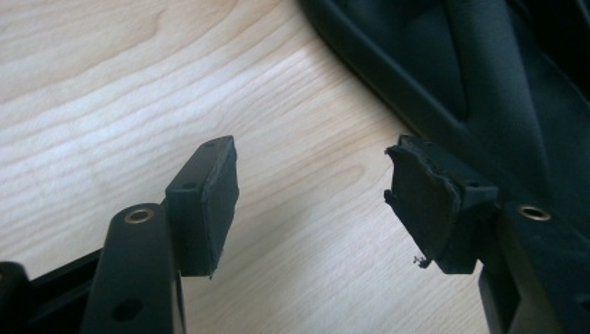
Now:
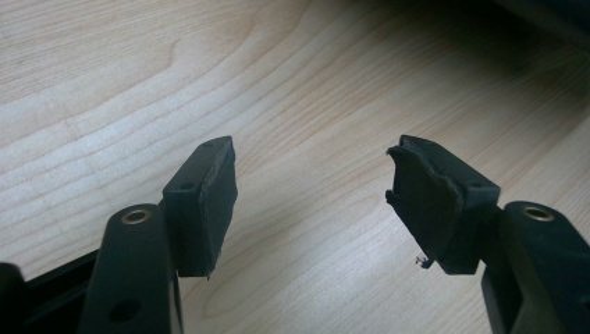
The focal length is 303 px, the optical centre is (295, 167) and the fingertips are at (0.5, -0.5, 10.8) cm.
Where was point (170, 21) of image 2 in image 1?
out of view
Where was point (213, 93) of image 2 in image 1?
[197, 63]
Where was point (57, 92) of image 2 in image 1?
[42, 58]
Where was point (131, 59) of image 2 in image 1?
[116, 27]
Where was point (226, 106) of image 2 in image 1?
[210, 75]
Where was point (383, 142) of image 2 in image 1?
[370, 114]
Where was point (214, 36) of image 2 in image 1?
[201, 8]
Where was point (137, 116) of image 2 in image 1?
[121, 83]
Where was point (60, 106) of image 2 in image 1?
[44, 72]
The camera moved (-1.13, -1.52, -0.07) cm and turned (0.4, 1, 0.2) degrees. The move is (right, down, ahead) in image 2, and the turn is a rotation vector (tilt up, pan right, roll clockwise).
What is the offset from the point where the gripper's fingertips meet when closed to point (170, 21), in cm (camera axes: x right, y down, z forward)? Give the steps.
Same point in image 1: out of view, so can't triangulate
Depth ≈ 17.0 cm
Right of the camera = (x - centre x) × depth / focal length = (170 - 295) × 17.0 / 303 = -7.0 cm
Down from the camera = (y - centre y) × depth / focal length = (21 - 167) × 17.0 / 303 = -8.2 cm
Offset = (right, down, depth) - fingertips = (-7.0, -8.2, 17.0) - (0.5, -0.5, 10.8) = (-7.5, -7.7, 6.2) cm
Between the fingers? no
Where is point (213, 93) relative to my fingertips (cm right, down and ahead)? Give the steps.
Same point in image 1: (197, 63)
Lens distortion: small
Corrected for the turn = (197, 63) rotated by (-0.4, -1, -0.2) degrees = (191, 65)
Disparity in y = 65 - 93 = -28 px
Pixels from centre = 65 - 167 = -102 px
Depth = (focal length × move down - pixels from centre × move ahead) / disparity = (303 × (-1.52) - (-102) × (-0.07)) / (-28) = (-460.56 - 7.14) / (-28) = -467.7 / (-28) = 16.7 cm
Right of the camera = (x - centre x) × depth / focal length = (213 - 295) × 16.7 / 303 = -4.5 cm
Down from the camera = (y - centre y) × depth / focal length = (93 - 167) × 16.7 / 303 = -4.1 cm
Offset = (right, down, depth) - fingertips = (-4.5, -4.1, 16.7) - (0.5, -0.5, 10.8) = (-5.0, -3.6, 5.9) cm
Between the fingers? no
